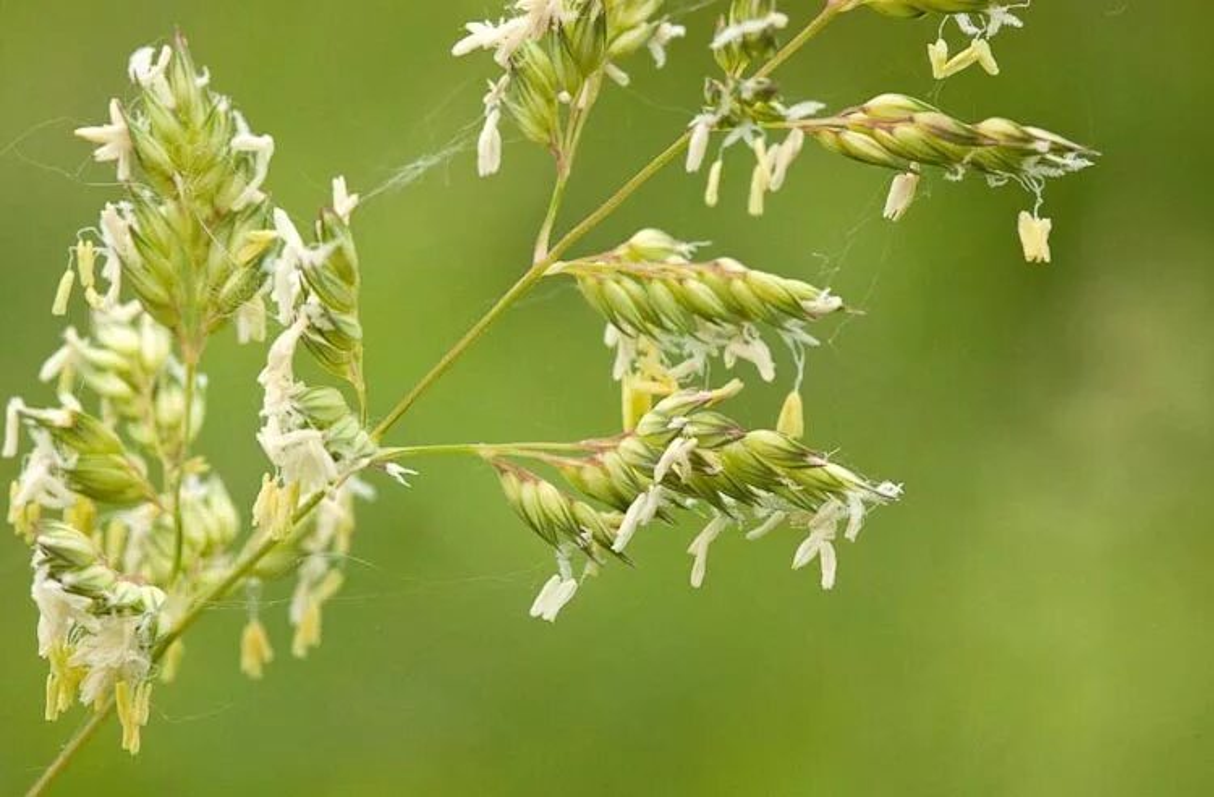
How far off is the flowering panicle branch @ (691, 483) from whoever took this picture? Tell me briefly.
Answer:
Roughly 16 cm.
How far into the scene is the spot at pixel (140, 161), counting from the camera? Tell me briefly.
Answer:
About 16 cm.
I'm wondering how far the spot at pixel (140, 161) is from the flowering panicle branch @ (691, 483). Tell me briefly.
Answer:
Straight line: 4 cm.
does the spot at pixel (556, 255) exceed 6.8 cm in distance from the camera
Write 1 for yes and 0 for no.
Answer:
1
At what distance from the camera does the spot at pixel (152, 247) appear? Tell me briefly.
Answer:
17 cm, roughly.
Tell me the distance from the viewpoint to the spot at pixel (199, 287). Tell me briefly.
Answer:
That's 17 cm.
